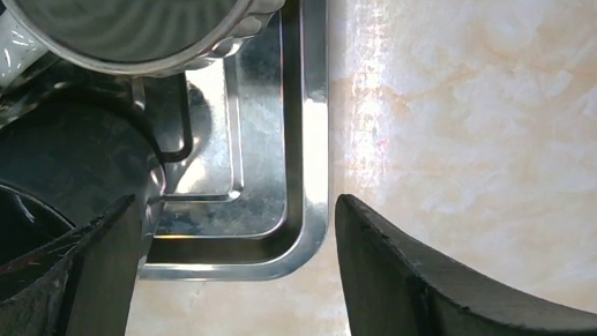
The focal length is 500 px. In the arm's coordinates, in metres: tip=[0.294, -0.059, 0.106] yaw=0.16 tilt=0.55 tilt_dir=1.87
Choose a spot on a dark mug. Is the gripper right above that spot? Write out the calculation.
Dark mug: pixel (37, 177)
Where the gripper would land: (257, 115)
Gap right in the picture ≈ -0.069 m
Gap up in the picture ≈ -0.001 m
Picture right, in the arm's axes = (cos(yaw), sin(yaw)) = (cos(0.16), sin(0.16)) = (0.987, 0.159)
Picture up, in the arm's axes = (-sin(yaw), cos(yaw)) = (-0.159, 0.987)
Move = gap right * picture right + gap up * picture up = -0.069 * (0.987, 0.159) + (-0.001) * (-0.159, 0.987) = (-0.068, -0.012) m
Target = tip + move = (0.294, -0.059) + (-0.068, -0.012) = (0.226, -0.071) m
Length of the move = sqrt((-0.068)^2 + (-0.012)^2) = 0.069 m
Lined up (within 0.02 m)? 0.069 >= 0.02, so no
